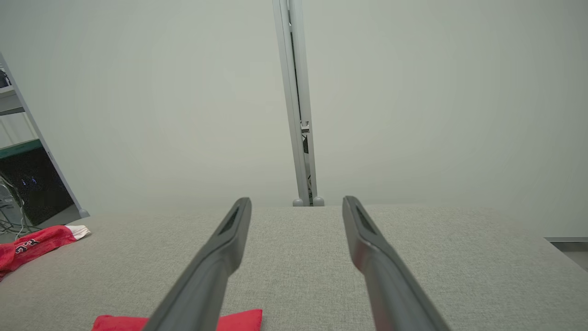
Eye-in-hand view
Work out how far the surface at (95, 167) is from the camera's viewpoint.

34.1 inches

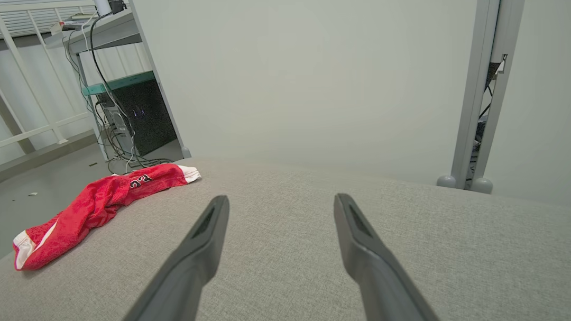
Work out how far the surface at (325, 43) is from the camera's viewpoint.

25.0 inches

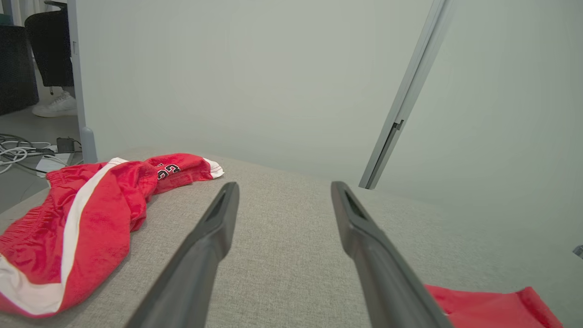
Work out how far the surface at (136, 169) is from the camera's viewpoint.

11.3 inches

